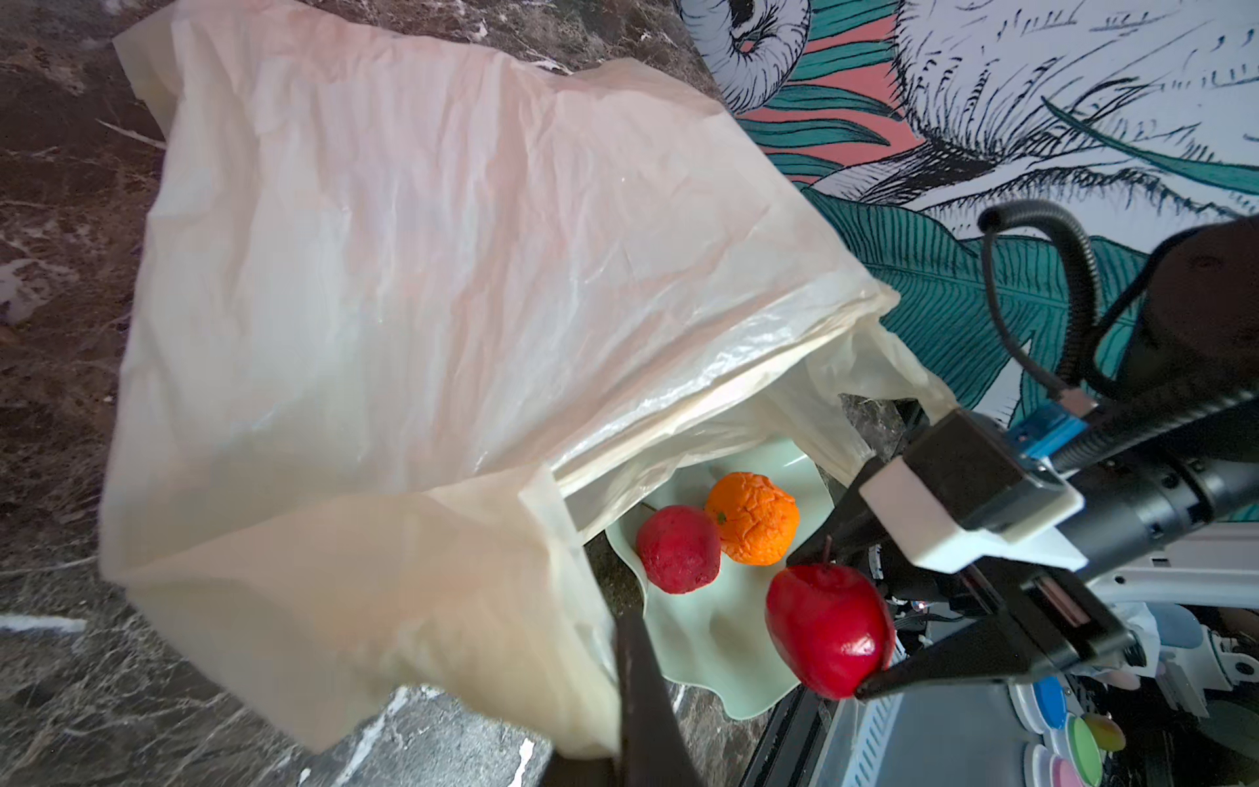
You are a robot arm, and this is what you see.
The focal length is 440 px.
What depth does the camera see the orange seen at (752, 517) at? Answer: 326 mm
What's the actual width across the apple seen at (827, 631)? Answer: 50 mm
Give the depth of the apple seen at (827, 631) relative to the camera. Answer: 184 mm
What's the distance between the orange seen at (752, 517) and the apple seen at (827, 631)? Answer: 143 mm
